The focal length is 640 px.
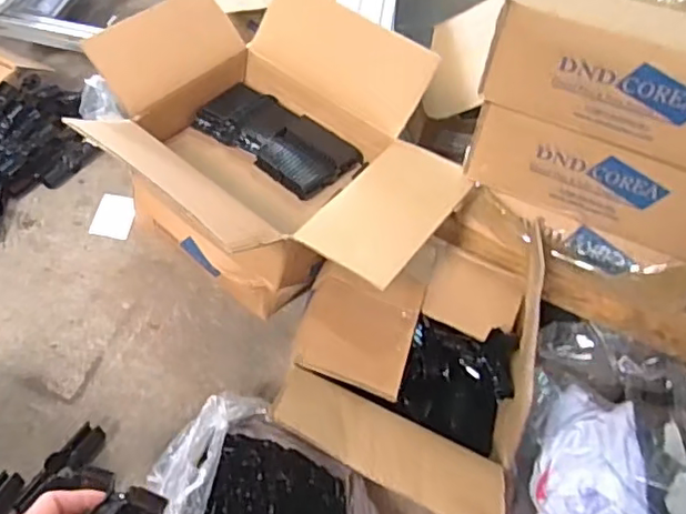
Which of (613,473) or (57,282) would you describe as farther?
(57,282)

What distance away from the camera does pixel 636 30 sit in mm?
710

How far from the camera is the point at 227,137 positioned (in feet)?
3.401

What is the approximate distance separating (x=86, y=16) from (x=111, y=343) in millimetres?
1090

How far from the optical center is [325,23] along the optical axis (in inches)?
39.18

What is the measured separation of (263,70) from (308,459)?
0.612m

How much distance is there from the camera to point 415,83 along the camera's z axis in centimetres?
95.4

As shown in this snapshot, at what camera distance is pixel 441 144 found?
4.532ft

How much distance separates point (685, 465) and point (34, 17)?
1.329m

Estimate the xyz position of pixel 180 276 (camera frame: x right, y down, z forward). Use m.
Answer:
(-0.274, 0.033, 1.063)

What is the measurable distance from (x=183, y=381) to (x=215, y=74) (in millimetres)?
489

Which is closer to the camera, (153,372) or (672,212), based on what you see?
(672,212)

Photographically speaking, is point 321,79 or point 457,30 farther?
point 457,30

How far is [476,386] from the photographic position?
0.933m

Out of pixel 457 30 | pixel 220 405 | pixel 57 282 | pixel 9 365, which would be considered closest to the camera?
pixel 220 405

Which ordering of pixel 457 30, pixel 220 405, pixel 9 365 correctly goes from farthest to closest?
pixel 457 30 → pixel 9 365 → pixel 220 405

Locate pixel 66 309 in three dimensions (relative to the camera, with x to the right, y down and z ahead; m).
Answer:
(-0.434, 0.083, 0.974)

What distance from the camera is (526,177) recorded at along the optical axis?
89.4 centimetres

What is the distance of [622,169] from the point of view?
2.691 feet

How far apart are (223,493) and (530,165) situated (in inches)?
22.33

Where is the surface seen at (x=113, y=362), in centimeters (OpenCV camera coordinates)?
(-34.2, 15.6, 94.5)

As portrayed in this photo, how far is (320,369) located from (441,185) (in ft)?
0.986

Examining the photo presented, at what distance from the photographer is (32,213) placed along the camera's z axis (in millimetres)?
1071
